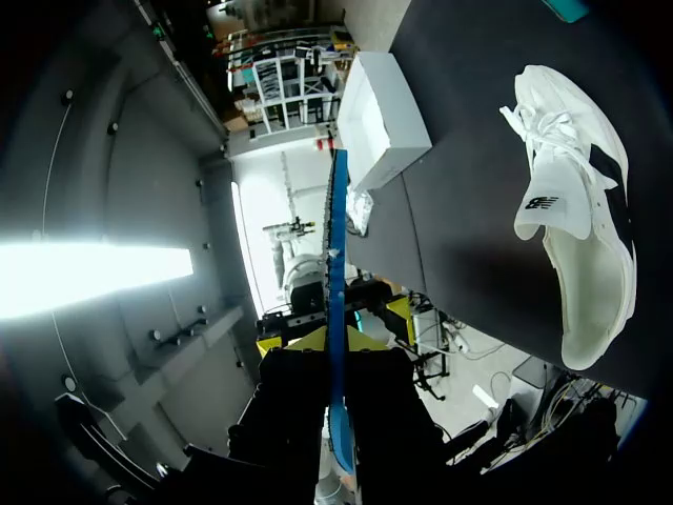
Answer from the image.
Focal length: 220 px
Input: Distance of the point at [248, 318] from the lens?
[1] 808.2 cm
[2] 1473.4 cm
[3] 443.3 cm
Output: 3
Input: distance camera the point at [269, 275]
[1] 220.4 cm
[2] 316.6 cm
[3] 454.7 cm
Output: 3
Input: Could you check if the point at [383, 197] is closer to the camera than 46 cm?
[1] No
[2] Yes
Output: 1
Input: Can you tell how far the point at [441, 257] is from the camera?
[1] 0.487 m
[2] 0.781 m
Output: 1
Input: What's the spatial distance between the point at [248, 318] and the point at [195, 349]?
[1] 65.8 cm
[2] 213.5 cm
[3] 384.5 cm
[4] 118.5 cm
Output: 2
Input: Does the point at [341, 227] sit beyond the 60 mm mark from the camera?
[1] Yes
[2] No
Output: 1
